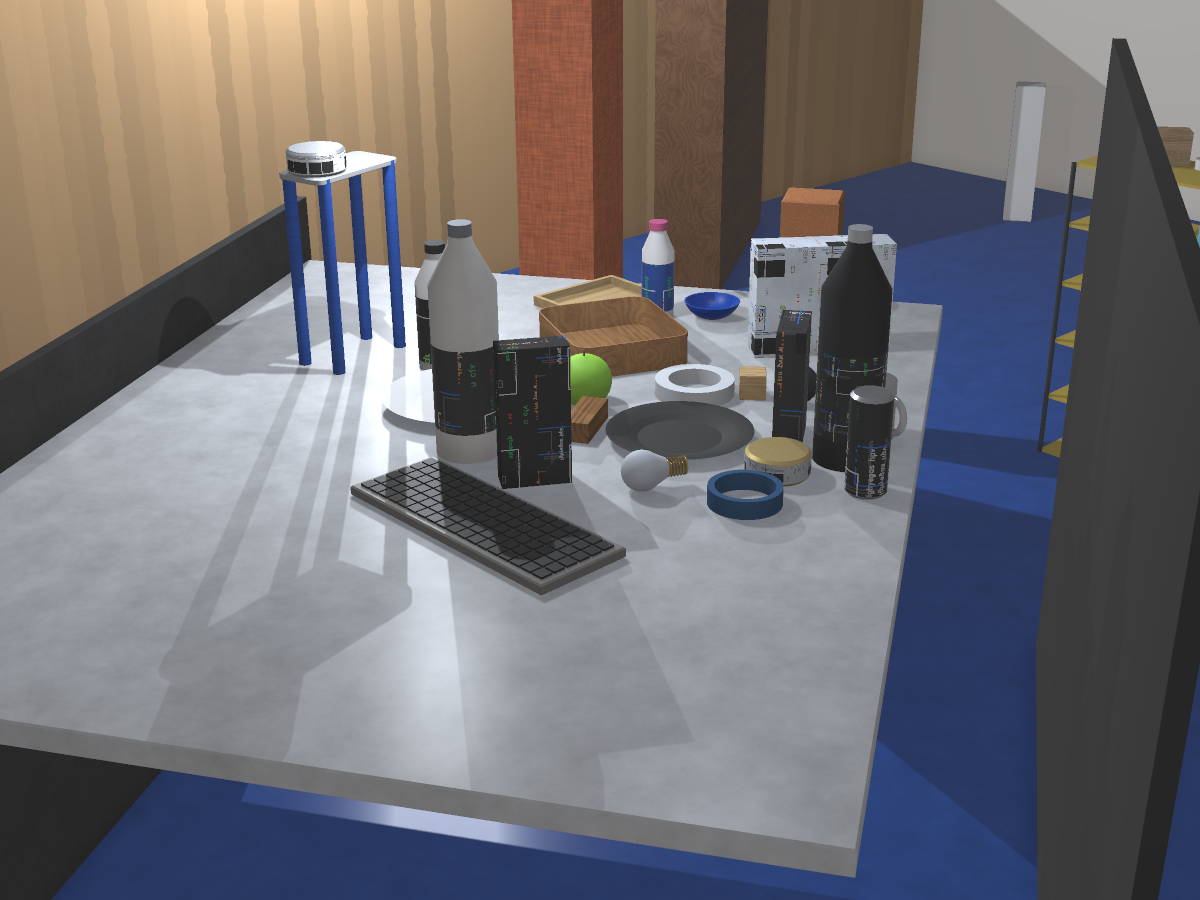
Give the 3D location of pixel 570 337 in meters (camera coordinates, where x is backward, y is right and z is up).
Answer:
(-2.438, -0.047, 0.178)

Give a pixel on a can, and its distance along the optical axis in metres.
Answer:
[780, 459], 1.928 metres

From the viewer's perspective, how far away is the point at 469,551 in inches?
69.40

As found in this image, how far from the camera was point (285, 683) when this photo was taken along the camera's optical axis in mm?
1529

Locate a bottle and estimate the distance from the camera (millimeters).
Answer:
(463,349), 1942 millimeters

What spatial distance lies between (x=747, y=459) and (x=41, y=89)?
2519 mm

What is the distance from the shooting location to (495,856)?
7.482 ft

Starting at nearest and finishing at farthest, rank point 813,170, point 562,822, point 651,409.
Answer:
1. point 562,822
2. point 651,409
3. point 813,170

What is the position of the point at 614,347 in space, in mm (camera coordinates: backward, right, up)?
(-2272, 21, 151)

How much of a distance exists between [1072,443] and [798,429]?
58.7 cm

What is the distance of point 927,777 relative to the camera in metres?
2.45

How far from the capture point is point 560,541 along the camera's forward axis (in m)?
1.77

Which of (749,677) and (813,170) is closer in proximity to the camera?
(749,677)

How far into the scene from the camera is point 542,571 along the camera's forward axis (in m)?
1.70

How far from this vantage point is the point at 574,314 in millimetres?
2451

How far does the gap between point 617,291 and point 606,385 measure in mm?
527

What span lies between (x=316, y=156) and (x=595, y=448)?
1.924 ft

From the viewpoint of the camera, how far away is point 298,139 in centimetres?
426.1

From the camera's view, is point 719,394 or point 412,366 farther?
point 412,366
